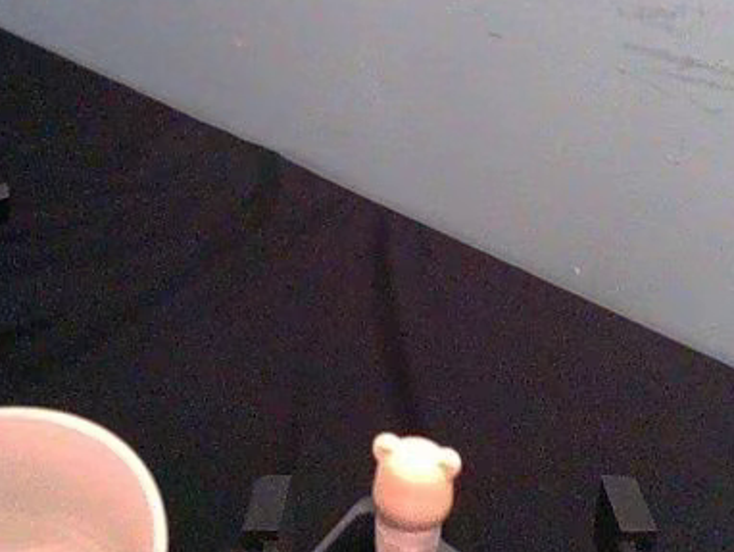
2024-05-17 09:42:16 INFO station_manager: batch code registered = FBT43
The point at [431, 368]: less than 80 centimeters from camera? Yes or no?
=> Yes.
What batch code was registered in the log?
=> The registered batch code was FBT43.
distance from camera to the point at pixel [417, 539], in centimetres?
=> 17.4 centimeters.
Find the distance between the point at [229, 433] and the camera. Use centimetres.
=> 37.6 centimeters.
Say the depth of the point at [431, 501]. Use centimetres.
=> 16.9 centimeters.
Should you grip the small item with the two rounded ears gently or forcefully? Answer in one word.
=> Gently
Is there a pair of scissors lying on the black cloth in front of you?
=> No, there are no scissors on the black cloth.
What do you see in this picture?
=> A black cloth lies next to a grey surface, with part of a pinkish round container at the lower left and a pale, bear-eared object near the gripper's fingers at the bottom.
